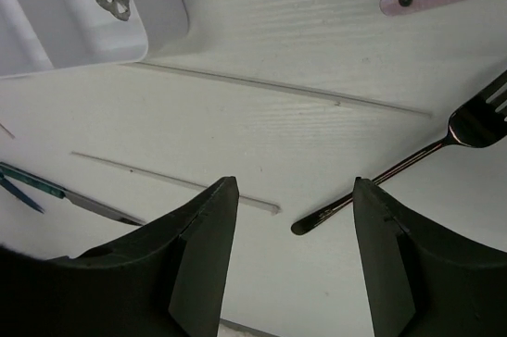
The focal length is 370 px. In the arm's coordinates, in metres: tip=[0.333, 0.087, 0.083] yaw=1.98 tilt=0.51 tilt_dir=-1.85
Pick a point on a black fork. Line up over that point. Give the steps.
Black fork: pixel (485, 119)
Spot straight below the gripper: (348, 107)
Error right in the image ≈ 0.068 m
Error up in the image ≈ 0.014 m (as if seen from straight overhead; perspective puts the point's pixel below the landing spot)
Image right, in the arm's axes = (cos(yaw), sin(yaw)) = (cos(1.98), sin(1.98)) = (-0.398, 0.917)
Image up, in the arm's axes = (-sin(yaw), cos(yaw)) = (-0.917, -0.398)
Move = error right * image right + error up * image up = 0.068 * (-0.398, 0.917) + 0.014 * (-0.917, -0.398) = (-0.040, 0.057) m
Target = tip + move = (0.333, 0.087) + (-0.040, 0.057) = (0.293, 0.144) m
Distance to move = sqrt((-0.040)^2 + 0.057^2) = 0.070 m
Already lined up (within 0.02 m)? 0.070 >= 0.02, so no
